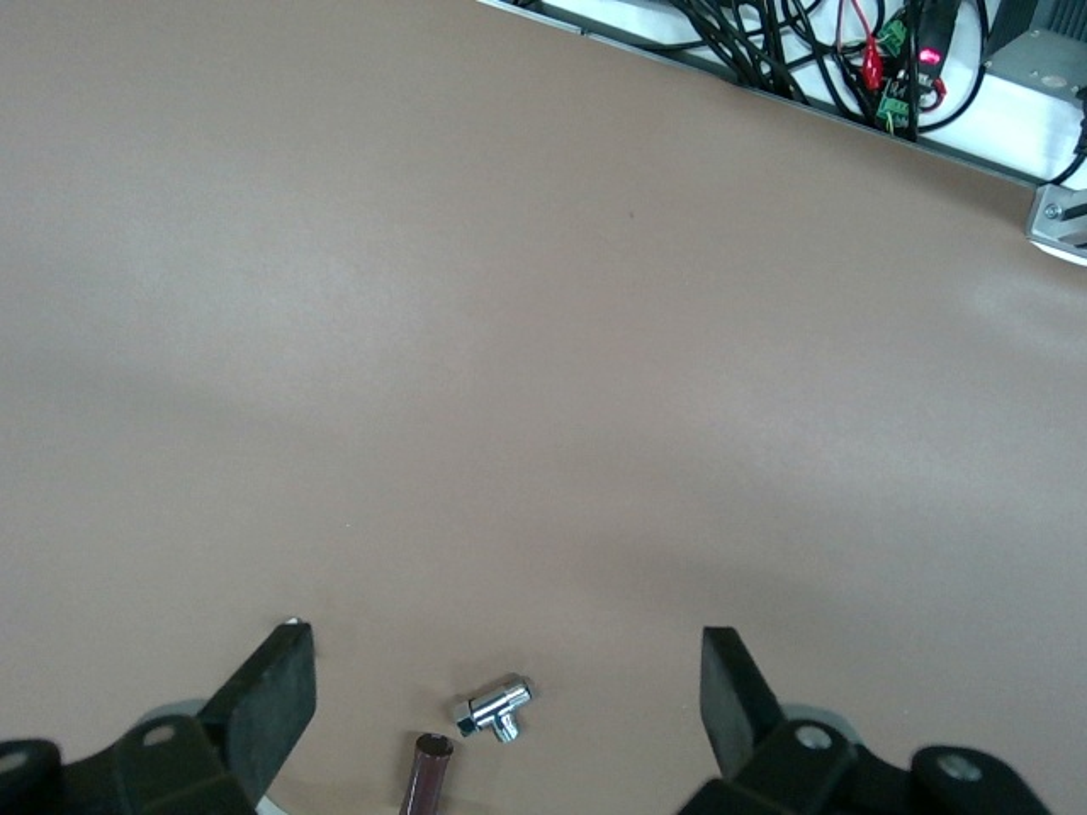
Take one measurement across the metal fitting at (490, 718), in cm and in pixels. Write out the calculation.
Actual span: about 5.7 cm
Endpoints: (462, 733), (530, 698)
Apparent span = sqrt((530 - 462)^2 + (733 - 698)^2) = 76 px
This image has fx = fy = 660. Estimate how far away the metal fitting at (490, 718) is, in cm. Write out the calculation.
Depth = focal length * actual span / apparent span = 660 * 5.7 / 76 = 49.5 cm
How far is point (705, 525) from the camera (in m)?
0.514
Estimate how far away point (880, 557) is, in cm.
52.2
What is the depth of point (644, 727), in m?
0.521
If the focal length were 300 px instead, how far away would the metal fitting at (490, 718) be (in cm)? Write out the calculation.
Depth = focal length * actual span / apparent span = 300 * 5.7 / 76 = 22.5 cm
